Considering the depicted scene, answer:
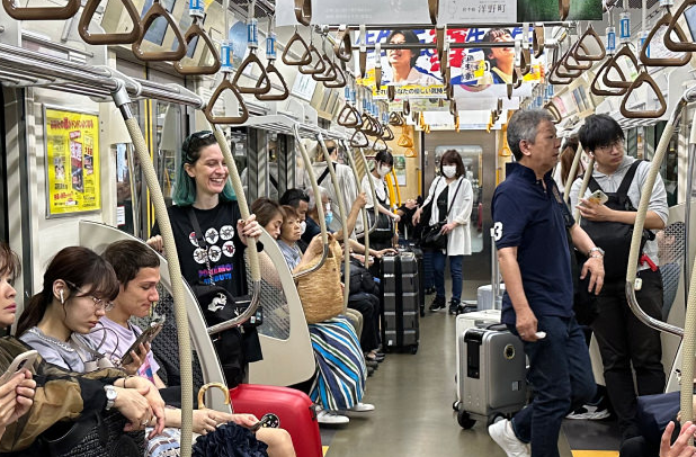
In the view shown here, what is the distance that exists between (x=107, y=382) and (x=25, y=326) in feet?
1.37

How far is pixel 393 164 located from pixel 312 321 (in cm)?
793

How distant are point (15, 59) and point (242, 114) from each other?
1862 mm

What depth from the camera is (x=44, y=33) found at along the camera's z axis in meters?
4.86

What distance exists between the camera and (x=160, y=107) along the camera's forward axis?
6601 mm

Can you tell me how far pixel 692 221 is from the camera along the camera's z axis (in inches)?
239

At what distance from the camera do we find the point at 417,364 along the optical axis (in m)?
9.39

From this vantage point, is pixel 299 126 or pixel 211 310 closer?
pixel 211 310

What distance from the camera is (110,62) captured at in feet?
16.9

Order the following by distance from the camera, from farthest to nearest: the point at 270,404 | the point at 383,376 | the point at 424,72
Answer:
the point at 424,72, the point at 383,376, the point at 270,404

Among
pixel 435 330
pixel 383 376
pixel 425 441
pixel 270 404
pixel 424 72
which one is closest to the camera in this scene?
pixel 270 404

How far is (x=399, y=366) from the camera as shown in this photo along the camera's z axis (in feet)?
30.4

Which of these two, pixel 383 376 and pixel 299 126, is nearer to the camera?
pixel 299 126

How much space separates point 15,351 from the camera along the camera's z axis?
307 centimetres

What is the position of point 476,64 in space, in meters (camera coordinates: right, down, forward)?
(1.75, -2.20, 15.30)

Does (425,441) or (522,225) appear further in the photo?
(425,441)

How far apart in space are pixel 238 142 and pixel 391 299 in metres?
2.02

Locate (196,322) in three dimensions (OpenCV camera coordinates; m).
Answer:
(-0.56, 0.35, 4.15)

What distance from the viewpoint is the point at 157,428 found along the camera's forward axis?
122 inches

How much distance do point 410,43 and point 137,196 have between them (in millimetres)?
4372

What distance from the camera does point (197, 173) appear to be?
512 centimetres

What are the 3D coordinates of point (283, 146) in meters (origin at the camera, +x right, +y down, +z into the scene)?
(-0.64, -0.80, 11.16)

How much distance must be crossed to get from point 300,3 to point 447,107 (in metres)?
12.7
